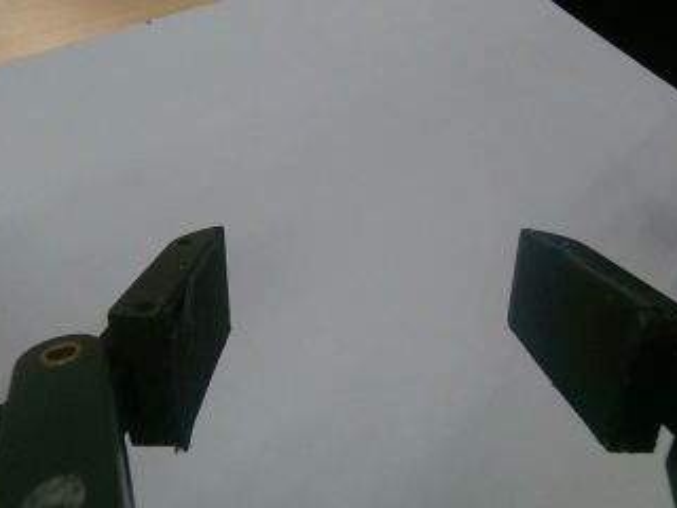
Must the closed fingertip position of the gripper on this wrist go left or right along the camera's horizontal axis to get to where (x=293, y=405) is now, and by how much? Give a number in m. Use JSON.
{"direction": "left", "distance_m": 0.028}

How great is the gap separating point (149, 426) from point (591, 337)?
76mm

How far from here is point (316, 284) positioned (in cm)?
25.6

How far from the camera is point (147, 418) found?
0.237ft

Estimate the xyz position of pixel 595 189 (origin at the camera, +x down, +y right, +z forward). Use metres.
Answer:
(-0.049, 0.196, 0.356)

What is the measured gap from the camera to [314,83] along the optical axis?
340 mm

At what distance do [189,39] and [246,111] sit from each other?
81 mm

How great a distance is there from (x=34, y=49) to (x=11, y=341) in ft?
0.757

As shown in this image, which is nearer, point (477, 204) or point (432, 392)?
point (432, 392)

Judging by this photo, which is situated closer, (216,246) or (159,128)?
(216,246)

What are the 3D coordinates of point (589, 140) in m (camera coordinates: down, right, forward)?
(-0.094, 0.207, 0.385)

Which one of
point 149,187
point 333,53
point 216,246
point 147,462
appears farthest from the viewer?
point 333,53

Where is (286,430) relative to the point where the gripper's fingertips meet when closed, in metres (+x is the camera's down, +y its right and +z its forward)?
(0.080, -0.030, 0.101)

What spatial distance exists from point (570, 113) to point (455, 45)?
0.115m

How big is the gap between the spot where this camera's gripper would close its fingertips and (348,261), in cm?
15.6

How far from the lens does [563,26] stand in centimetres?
47.0

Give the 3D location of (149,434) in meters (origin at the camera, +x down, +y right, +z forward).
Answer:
(0.029, -0.031, 0.073)

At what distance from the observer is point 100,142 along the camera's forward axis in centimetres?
27.0

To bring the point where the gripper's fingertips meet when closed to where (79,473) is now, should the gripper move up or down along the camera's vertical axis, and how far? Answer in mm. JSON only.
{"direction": "down", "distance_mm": 21}

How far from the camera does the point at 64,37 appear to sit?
1.099 ft

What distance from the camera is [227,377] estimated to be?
0.218m

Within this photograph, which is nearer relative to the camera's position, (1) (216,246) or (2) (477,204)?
(1) (216,246)

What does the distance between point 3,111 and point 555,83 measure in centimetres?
42.6

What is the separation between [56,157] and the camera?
0.258m

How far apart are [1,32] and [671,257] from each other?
1.679ft

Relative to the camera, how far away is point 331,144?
312 millimetres

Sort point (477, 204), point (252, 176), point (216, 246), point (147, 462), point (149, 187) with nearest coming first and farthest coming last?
point (216, 246) → point (147, 462) → point (149, 187) → point (252, 176) → point (477, 204)
